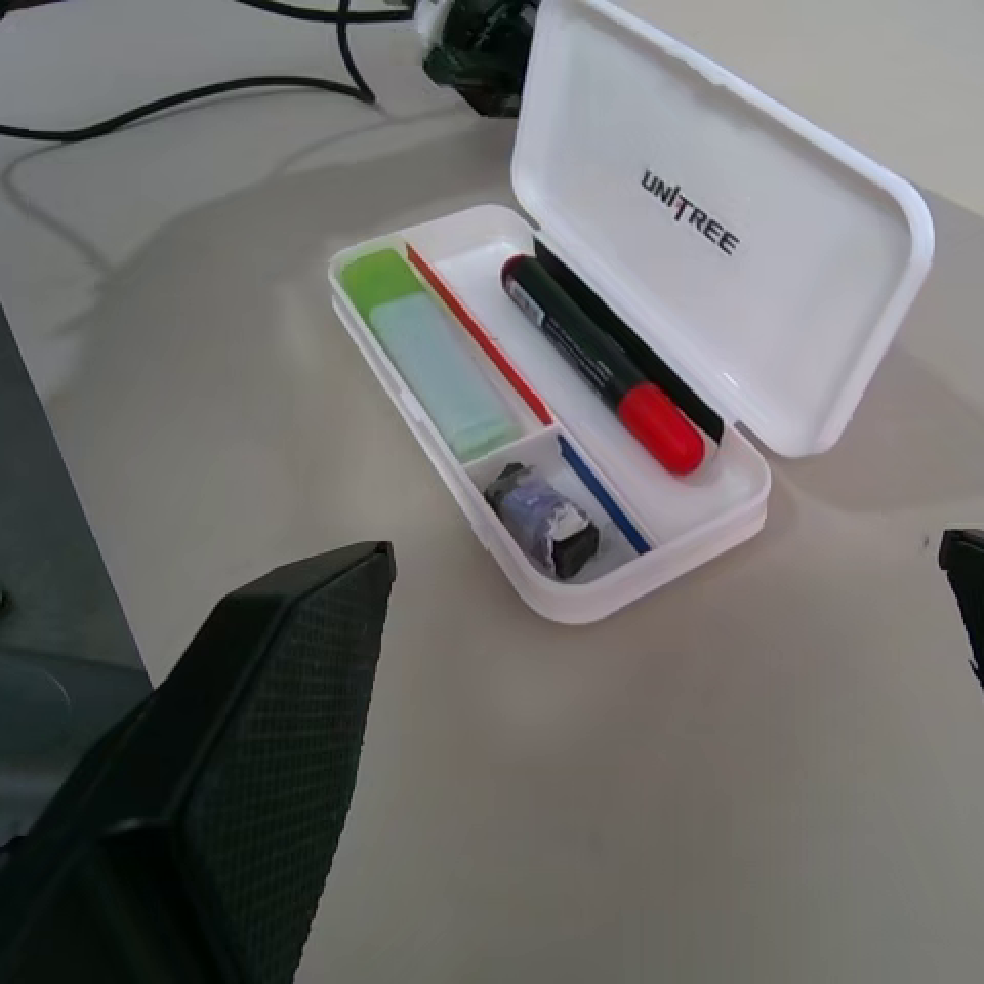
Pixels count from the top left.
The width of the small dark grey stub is 21 mm.
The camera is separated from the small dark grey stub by 253 mm.
